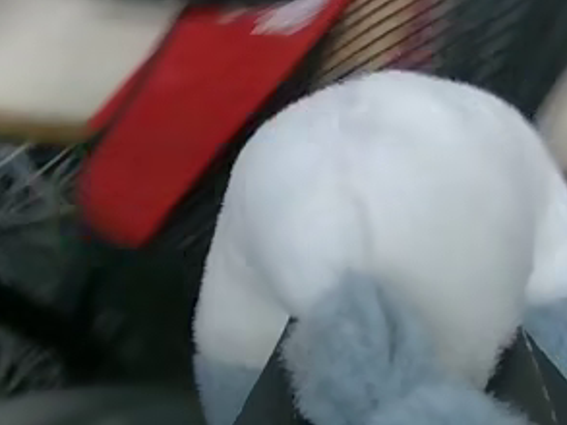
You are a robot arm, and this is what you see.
1. Estimate the distance between the camera and the surface at (x=494, y=109). (in cm) Answer in JSON.
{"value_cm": 9.4}
2. How far does the surface at (x=378, y=368) lie from the point of view of this shot, in cm? Answer in JSON.
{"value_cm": 6.7}
3. Of the surface at (x=248, y=155) and the surface at (x=372, y=354), which is a longer way from the camera? Answer in JSON.
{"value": "surface at (x=248, y=155)"}
4. What's the camera's distance to the surface at (x=486, y=147), in cm? Answer in JSON.
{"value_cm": 8.4}
5. Which one is closer up, the surface at (x=119, y=124) or the surface at (x=238, y=172)? Answer in JSON.
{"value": "surface at (x=238, y=172)"}
